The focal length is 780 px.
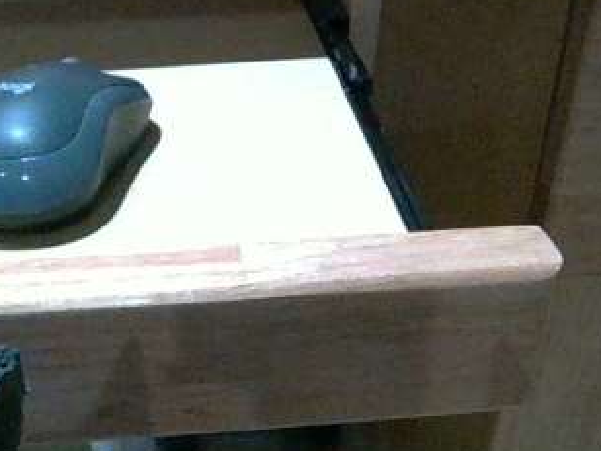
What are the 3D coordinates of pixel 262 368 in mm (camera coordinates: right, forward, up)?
(-10, 194, -35)

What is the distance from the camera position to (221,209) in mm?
243

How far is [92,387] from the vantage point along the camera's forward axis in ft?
0.626

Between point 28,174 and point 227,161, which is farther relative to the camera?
point 227,161

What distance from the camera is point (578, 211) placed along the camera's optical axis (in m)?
0.439

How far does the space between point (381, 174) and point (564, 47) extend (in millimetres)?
190

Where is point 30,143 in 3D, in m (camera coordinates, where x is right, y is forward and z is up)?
(-0.079, 0.223, 0.024)

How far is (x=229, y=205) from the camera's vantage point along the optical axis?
0.245m

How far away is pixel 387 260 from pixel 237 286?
0.038 metres

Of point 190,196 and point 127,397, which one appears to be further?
point 190,196

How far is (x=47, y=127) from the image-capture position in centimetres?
22.8

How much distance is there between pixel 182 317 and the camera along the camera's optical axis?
18.4 cm

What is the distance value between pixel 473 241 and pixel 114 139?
4.70 inches

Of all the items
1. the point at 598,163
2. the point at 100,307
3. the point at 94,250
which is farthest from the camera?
the point at 598,163

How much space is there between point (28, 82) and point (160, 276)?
0.310 feet

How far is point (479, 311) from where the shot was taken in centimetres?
19.5

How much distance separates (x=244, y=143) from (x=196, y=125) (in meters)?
0.023

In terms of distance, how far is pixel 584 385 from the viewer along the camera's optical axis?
1.689ft

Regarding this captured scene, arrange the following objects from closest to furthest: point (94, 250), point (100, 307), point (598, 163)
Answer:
point (100, 307) → point (94, 250) → point (598, 163)

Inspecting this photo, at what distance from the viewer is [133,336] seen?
0.185m

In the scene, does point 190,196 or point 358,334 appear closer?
point 358,334

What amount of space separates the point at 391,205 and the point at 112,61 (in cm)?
16.5

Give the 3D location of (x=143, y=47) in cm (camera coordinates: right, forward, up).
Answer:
(-7.4, 35.9, 8.3)
